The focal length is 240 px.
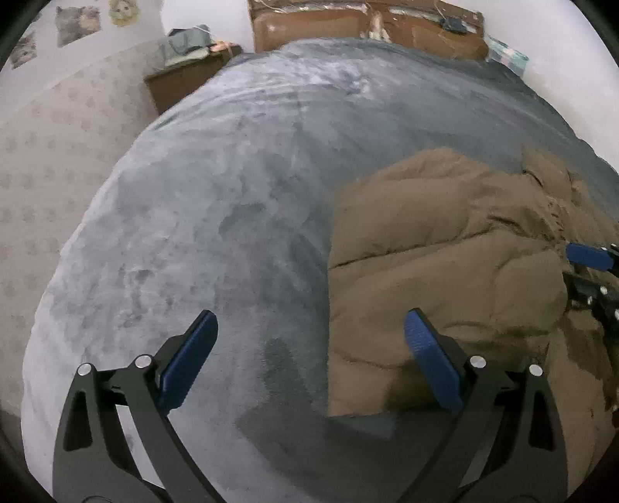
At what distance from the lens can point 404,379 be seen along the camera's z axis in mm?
108

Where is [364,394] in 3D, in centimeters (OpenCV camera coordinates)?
(3.1, 8.1, 11.4)

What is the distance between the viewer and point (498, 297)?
0.099 m

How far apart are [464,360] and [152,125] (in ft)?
2.327

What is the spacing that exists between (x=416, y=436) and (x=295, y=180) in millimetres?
277

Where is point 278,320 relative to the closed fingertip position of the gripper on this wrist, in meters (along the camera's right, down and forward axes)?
(-0.023, 0.019, 0.045)

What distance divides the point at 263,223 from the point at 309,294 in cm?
9.0

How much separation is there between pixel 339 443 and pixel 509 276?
0.146 metres

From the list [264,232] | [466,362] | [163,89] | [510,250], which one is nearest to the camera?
[466,362]

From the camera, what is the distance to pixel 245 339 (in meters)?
0.166

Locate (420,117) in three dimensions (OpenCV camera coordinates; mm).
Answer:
(227, -269, 396)

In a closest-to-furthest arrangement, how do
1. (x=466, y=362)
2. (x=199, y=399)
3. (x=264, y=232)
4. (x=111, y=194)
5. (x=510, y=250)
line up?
(x=466, y=362) → (x=510, y=250) → (x=199, y=399) → (x=264, y=232) → (x=111, y=194)

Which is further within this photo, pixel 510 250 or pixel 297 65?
pixel 297 65

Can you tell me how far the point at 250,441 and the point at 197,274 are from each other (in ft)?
0.489

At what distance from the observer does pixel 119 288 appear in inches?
7.66

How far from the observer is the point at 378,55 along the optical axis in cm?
84.6

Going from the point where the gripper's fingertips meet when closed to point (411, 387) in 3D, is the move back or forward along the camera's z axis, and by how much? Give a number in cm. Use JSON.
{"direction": "back", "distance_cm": 2.6}

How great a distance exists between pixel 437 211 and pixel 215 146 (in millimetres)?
339

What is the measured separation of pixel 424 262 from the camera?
0.124 m

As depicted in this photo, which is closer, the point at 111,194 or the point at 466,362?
the point at 466,362

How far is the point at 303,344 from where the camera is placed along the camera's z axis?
6.44 inches

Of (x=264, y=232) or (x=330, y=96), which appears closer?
(x=264, y=232)

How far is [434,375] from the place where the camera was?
7.4 centimetres

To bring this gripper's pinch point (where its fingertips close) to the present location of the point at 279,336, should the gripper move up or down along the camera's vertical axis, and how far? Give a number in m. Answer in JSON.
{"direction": "down", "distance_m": 0.029}

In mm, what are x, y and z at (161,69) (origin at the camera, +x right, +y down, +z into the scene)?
(-979, -1184, 1008)

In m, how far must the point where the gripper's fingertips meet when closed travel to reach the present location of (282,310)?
0.055

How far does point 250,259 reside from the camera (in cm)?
21.0
